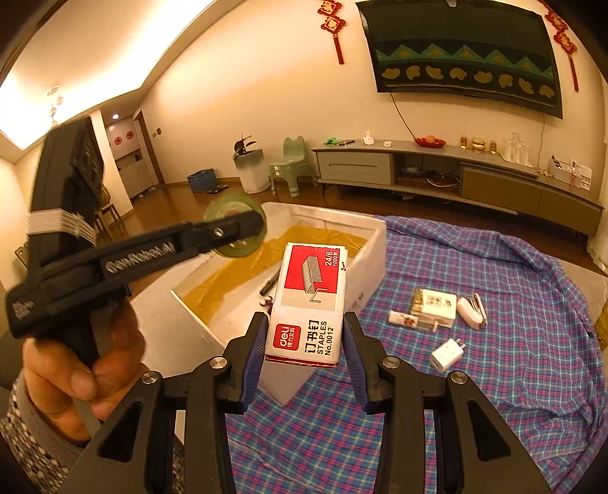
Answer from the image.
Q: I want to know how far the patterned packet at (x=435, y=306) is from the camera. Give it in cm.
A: 32.0 cm.
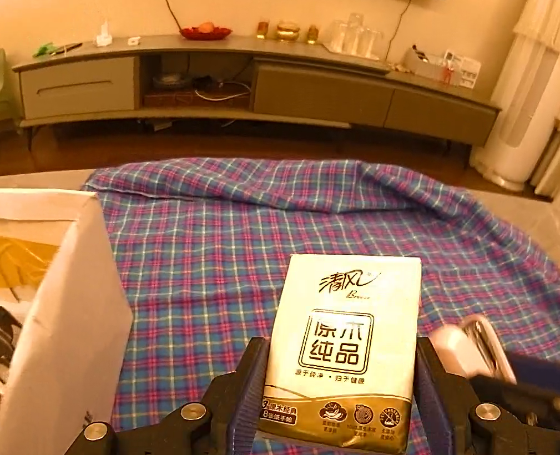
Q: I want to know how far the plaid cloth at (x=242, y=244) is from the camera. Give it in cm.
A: 33.7 cm.
